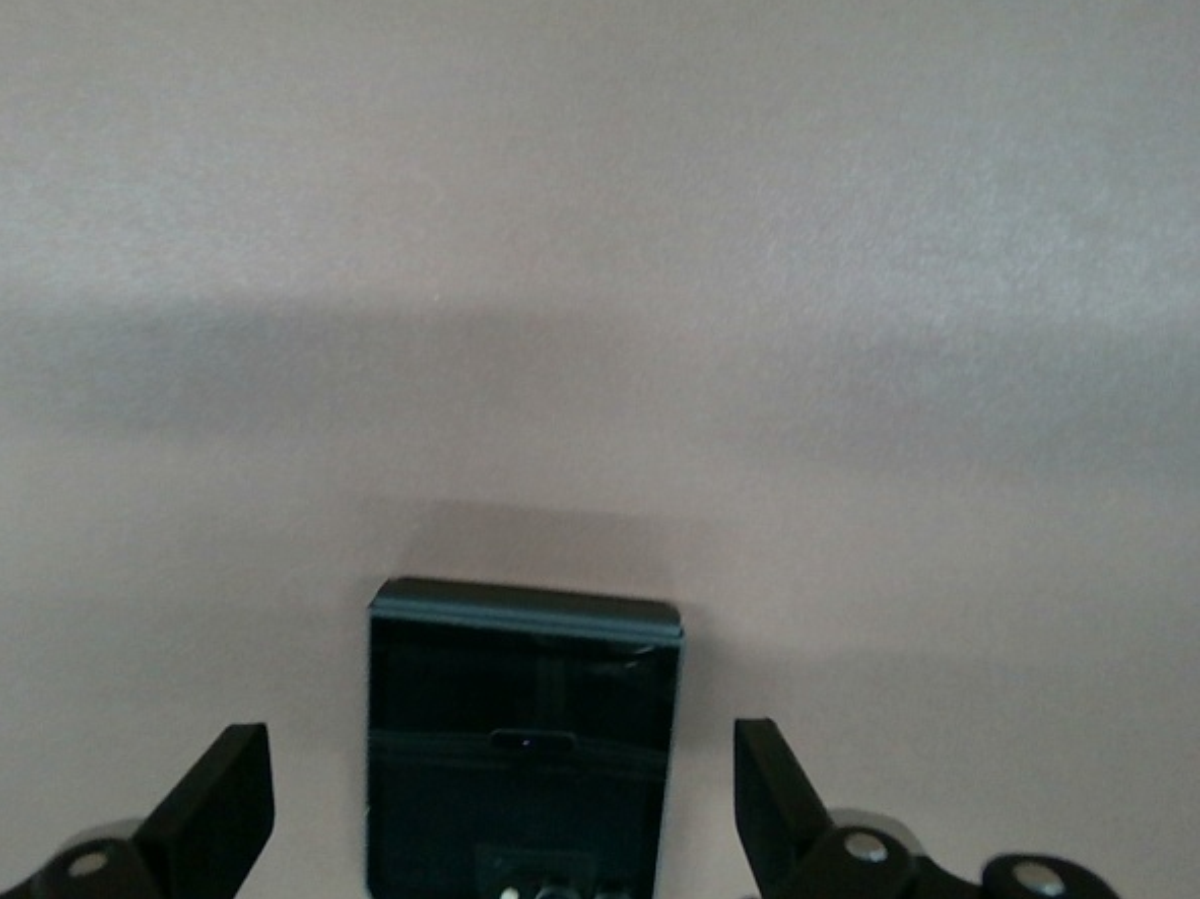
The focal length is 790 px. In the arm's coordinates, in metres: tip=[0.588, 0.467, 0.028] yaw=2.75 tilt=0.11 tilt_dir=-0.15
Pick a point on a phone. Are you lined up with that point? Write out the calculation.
Phone: at (524, 751)
Going straight down, the gripper lands at: (512, 708)
Offset right in the picture ~ 0.002 m
Offset up in the picture ~ -0.011 m
Picture right, in the arm's axes = (cos(yaw), sin(yaw)) = (cos(2.75), sin(2.75)) = (-0.924, 0.382)
Picture up, in the arm's axes = (-sin(yaw), cos(yaw)) = (-0.382, -0.924)
Move = offset right * picture right + offset up * picture up = 0.002 * (-0.924, 0.382) + (-0.011) * (-0.382, -0.924) = (0.002, 0.011) m
New position = tip + move = (0.588, 0.467) + (0.002, 0.011) = (0.590, 0.478) m
Distance to move = sqrt(0.002**2 + 0.011**2) = 0.011 m
Lined up (within 0.02 m)? 0.011 < 0.02, so yes
